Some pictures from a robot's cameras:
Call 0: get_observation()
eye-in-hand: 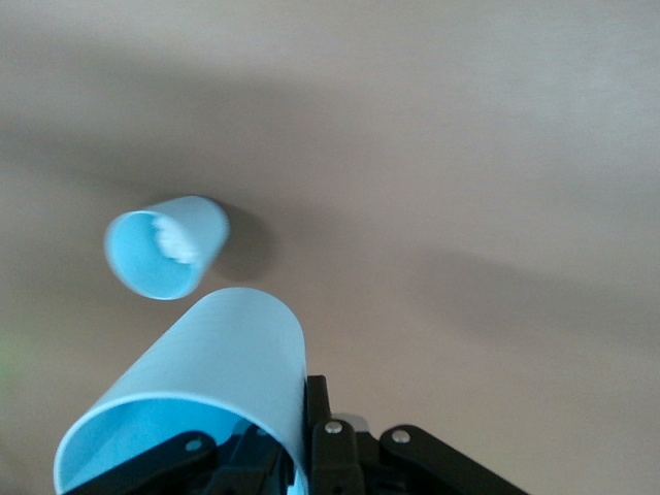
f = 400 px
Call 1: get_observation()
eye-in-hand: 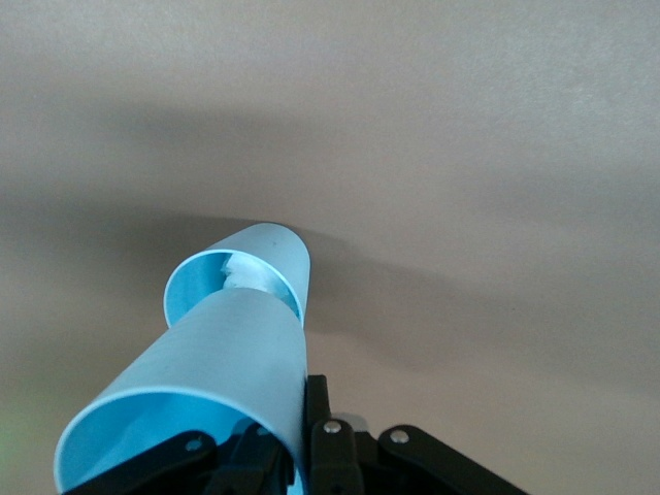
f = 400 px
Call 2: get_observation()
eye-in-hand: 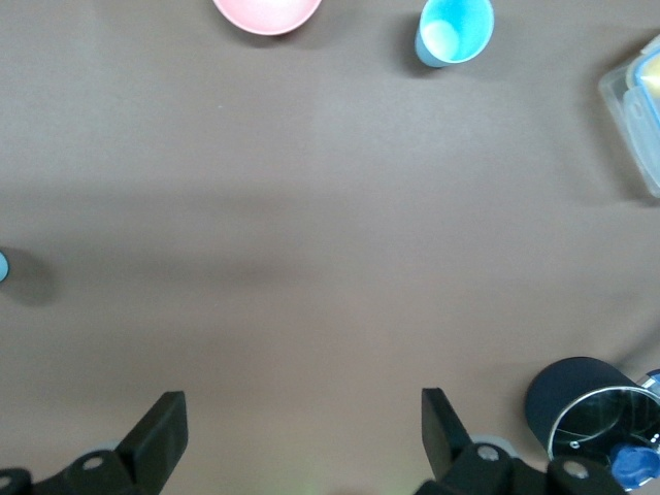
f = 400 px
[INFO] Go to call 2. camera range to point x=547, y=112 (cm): 51.7
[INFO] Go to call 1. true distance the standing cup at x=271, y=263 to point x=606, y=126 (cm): 21.0
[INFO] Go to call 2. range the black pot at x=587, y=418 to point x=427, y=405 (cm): 60.6
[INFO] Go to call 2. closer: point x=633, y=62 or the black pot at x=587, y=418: point x=633, y=62
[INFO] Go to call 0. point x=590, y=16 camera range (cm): 27.6
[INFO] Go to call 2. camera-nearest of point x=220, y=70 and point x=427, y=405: point x=427, y=405
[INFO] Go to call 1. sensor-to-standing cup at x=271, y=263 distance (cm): 19.6
